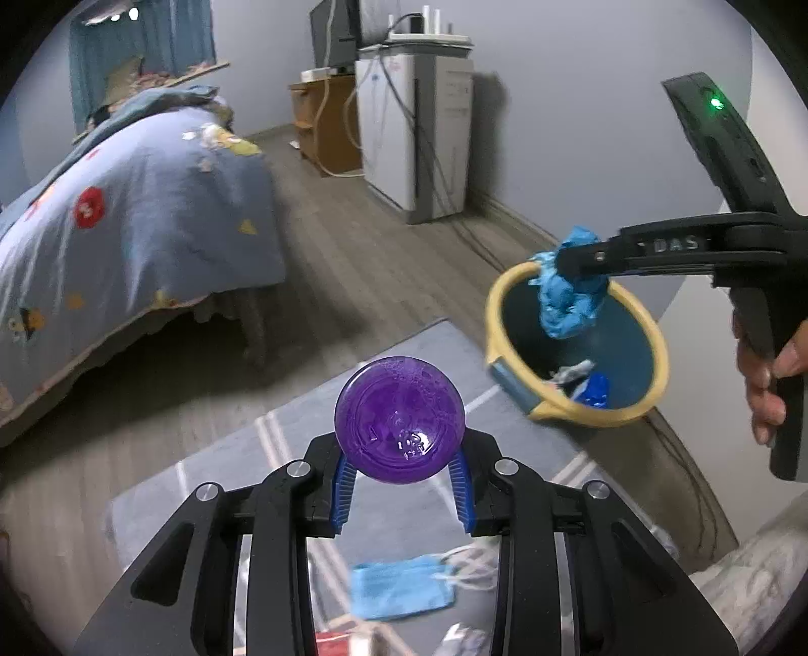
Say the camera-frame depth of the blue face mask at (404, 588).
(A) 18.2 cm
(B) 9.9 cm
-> (A)
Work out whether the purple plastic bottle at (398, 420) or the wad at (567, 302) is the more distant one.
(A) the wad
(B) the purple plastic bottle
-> (A)
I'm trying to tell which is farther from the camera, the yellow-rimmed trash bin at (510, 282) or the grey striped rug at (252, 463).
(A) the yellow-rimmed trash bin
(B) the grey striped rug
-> (A)
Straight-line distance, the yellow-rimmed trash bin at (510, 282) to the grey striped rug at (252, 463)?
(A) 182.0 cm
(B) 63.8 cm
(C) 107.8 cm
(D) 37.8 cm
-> (D)
